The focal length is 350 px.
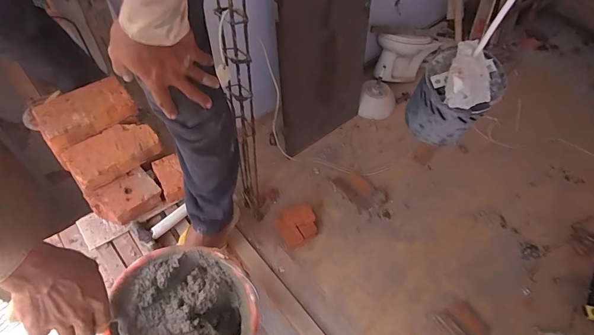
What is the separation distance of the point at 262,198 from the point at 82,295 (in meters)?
2.519

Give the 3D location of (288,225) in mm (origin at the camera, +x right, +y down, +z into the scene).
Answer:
(-60, 434, 2649)

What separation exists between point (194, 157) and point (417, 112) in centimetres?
44.7

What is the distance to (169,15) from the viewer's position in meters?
0.431

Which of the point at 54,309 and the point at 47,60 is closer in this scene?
the point at 54,309

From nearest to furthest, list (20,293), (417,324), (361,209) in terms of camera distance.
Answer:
(20,293) < (417,324) < (361,209)

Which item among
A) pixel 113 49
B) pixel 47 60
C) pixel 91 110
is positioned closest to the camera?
pixel 113 49

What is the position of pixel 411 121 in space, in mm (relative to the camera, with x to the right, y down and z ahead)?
(245, -99, 758)

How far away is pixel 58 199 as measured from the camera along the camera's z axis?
2.233m

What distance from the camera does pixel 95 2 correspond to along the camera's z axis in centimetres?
174.1

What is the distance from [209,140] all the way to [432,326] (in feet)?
7.769

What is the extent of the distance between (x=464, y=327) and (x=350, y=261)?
0.871 meters

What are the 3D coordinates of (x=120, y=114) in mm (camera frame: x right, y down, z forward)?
(-439, -131, 877)

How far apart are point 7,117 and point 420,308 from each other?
274.9cm

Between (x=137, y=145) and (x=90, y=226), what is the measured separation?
22.2 centimetres

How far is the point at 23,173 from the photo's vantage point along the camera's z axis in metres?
1.832

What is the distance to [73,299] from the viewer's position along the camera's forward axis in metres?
0.419

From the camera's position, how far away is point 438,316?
2435 mm

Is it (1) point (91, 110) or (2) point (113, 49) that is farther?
(1) point (91, 110)

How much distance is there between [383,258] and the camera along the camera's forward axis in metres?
2.653

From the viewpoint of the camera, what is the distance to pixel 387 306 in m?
2.426

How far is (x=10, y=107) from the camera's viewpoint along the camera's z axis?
1.796 meters

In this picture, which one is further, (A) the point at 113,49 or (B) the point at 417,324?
(B) the point at 417,324
